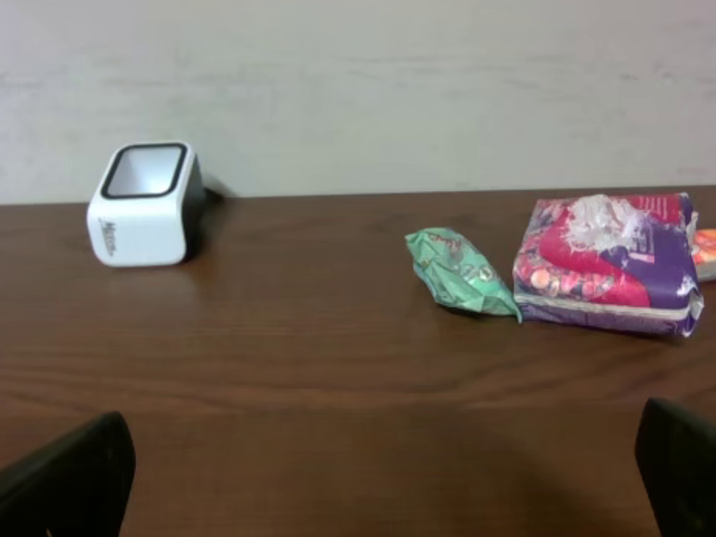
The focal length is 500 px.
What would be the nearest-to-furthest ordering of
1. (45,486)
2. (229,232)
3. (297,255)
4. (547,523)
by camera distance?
1. (45,486)
2. (547,523)
3. (297,255)
4. (229,232)

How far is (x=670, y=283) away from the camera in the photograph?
33.3cm

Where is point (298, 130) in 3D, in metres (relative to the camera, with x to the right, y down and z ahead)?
(-0.067, -0.158, 0.574)

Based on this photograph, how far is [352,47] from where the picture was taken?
0.527 metres

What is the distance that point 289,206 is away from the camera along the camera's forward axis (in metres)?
0.594

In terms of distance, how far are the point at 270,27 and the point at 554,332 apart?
16.12 inches

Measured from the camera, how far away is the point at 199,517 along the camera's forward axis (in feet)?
0.858

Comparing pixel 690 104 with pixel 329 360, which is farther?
pixel 690 104

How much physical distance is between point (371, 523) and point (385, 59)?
0.450 metres

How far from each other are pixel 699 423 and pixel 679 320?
0.304 m

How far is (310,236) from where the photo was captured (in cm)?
52.5

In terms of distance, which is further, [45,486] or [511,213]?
[511,213]

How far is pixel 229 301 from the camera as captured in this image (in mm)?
431

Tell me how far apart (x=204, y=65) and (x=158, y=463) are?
41.8 cm

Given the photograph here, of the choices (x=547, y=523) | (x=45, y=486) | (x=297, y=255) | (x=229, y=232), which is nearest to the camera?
(x=45, y=486)

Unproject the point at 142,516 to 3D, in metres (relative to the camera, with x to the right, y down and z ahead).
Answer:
(-0.113, 0.130, 0.265)

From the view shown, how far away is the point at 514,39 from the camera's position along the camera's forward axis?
1.700 ft

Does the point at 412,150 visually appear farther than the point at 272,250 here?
Yes

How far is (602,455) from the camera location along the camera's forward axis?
27.7cm

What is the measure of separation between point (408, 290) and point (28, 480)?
1.221 ft

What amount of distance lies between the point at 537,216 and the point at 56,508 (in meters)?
0.414

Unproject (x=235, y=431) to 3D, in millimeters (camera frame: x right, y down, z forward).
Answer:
(-75, 100, 309)

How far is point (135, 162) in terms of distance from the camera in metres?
0.502
